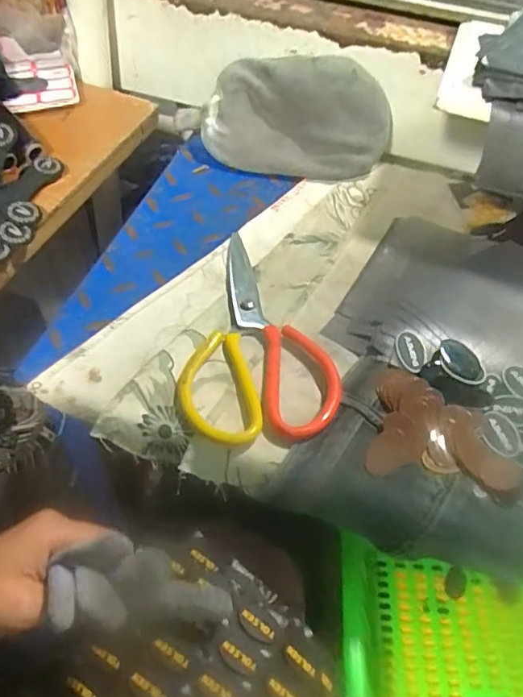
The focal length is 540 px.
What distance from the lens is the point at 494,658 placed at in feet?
1.683

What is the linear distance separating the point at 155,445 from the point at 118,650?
0.442 ft

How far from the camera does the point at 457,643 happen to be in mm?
518

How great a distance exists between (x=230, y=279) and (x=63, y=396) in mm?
172

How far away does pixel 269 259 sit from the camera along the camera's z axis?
500 millimetres

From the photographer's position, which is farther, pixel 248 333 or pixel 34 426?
pixel 34 426

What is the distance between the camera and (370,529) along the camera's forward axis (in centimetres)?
37.5

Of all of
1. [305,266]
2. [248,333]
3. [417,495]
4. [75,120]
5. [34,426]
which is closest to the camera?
[417,495]

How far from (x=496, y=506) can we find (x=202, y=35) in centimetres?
52.4

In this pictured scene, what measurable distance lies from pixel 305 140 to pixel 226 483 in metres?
0.364

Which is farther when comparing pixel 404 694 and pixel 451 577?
pixel 451 577

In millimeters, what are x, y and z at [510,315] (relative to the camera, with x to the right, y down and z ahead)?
(219, -29, 474)

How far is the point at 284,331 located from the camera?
17.12 inches

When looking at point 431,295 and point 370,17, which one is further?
point 370,17

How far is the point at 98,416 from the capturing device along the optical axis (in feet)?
1.303

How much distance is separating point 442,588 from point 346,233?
0.376 metres

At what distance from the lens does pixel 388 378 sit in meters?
0.418

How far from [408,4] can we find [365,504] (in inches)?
19.17

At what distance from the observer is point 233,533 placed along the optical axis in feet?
1.295

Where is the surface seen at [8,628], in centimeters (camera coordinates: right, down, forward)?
(-14.1, 15.6, 29.4)

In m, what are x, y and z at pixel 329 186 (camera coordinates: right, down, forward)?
(0.072, -0.171, 0.571)

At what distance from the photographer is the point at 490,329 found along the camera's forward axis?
1.536 ft

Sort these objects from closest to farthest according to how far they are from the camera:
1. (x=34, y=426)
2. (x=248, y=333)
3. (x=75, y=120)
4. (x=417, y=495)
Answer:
(x=417, y=495)
(x=248, y=333)
(x=75, y=120)
(x=34, y=426)
